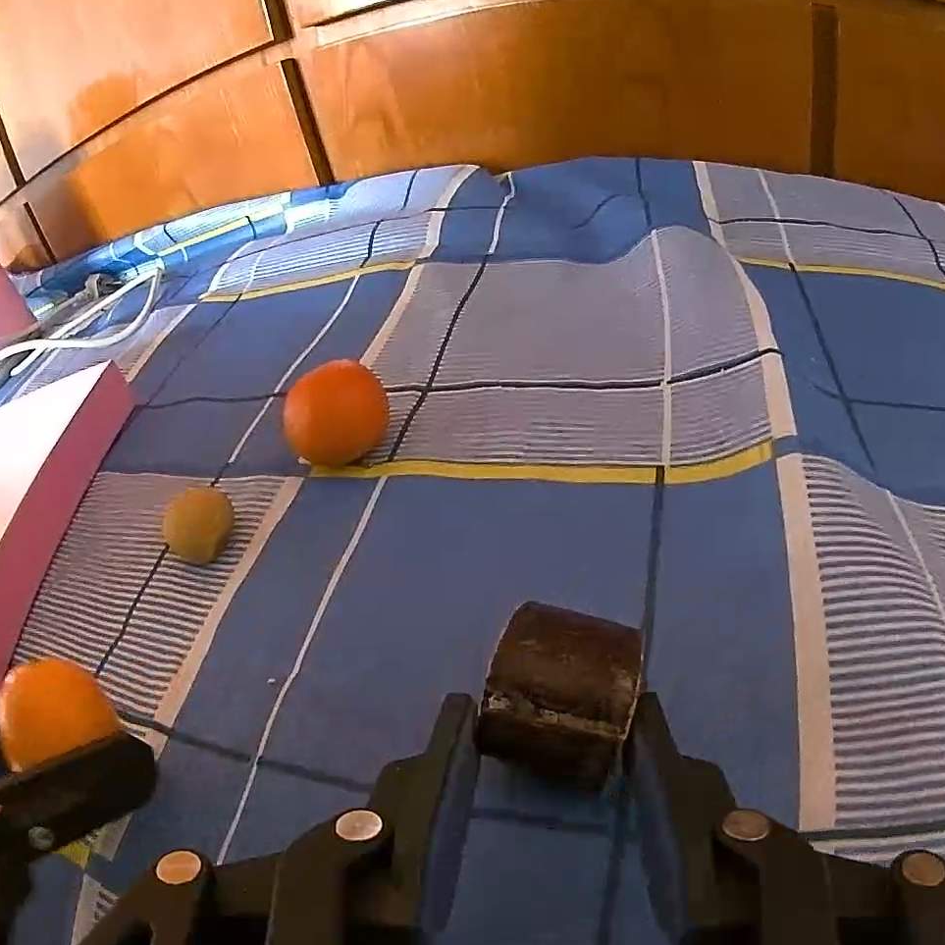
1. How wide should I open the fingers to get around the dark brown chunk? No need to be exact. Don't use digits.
One inch
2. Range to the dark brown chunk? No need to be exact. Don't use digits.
Four inches
